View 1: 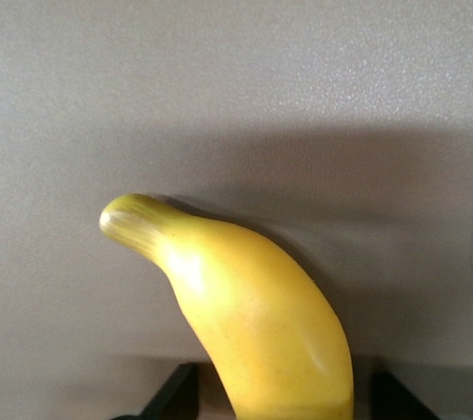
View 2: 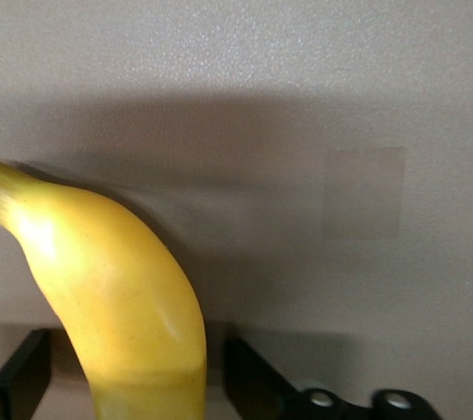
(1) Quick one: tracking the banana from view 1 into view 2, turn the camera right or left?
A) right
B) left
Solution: B)
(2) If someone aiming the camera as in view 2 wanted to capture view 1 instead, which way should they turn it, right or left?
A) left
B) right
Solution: A)
